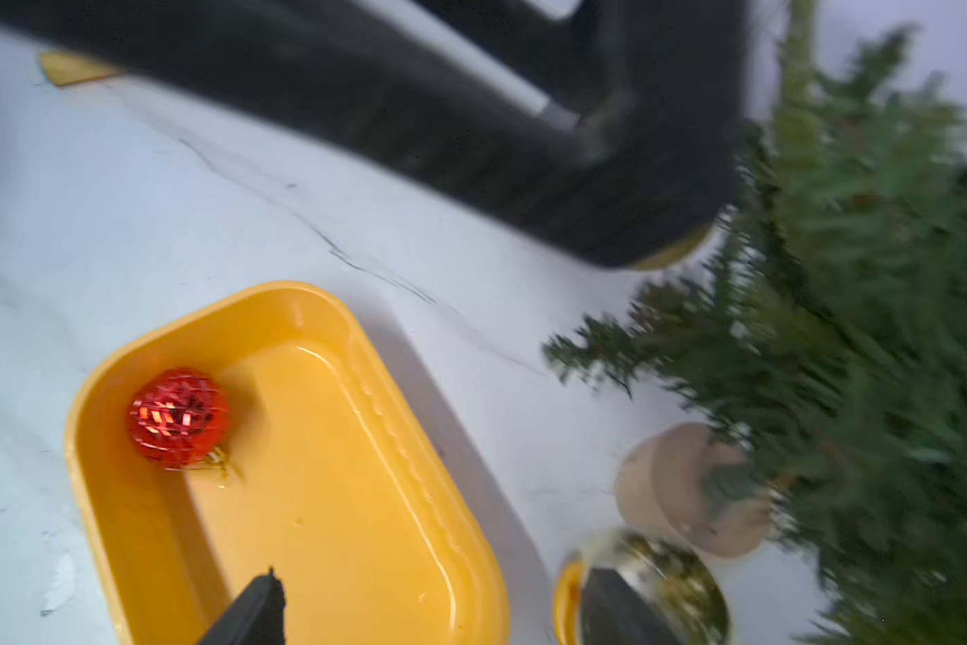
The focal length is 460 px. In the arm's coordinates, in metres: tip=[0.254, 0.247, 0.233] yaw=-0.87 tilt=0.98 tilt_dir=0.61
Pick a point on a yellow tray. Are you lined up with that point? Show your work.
Yellow tray: at (338, 505)
Spot straight below the gripper: (382, 609)
Error right in the picture ≈ -0.032 m
Error up in the picture ≈ 0.054 m
Picture right, in the arm's axes = (cos(yaw), sin(yaw)) = (cos(-0.87), sin(-0.87)) = (0.645, -0.764)
Picture up, in the arm's axes = (-sin(yaw), cos(yaw)) = (0.764, 0.645)
Move = error right · picture right + error up · picture up = -0.032 · (0.645, -0.764) + 0.054 · (0.764, 0.645) = (0.021, 0.059) m
New position = tip + move = (0.254, 0.247) + (0.021, 0.059) = (0.275, 0.306) m
Distance to move = √(0.021² + 0.059²) = 0.063 m
Lined up (within 0.02 m)? 0.063 ≥ 0.02, so no
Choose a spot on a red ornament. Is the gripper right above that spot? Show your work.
Red ornament: at (182, 410)
Spot straight below the gripper: (382, 609)
Error right in the picture ≈ -0.122 m
Error up in the picture ≈ 0.091 m
Picture right, in the arm's axes = (cos(yaw), sin(yaw)) = (cos(-0.87), sin(-0.87)) = (0.645, -0.764)
Picture up, in the arm's axes = (-sin(yaw), cos(yaw)) = (0.764, 0.645)
Move = error right · picture right + error up · picture up = -0.122 · (0.645, -0.764) + 0.091 · (0.764, 0.645) = (-0.009, 0.152) m
New position = tip + move = (0.254, 0.247) + (-0.009, 0.152) = (0.245, 0.399) m
Distance to move = √((-0.009)² + 0.152²) = 0.152 m
Lined up (within 0.02 m)? 0.152 ≥ 0.02, so no
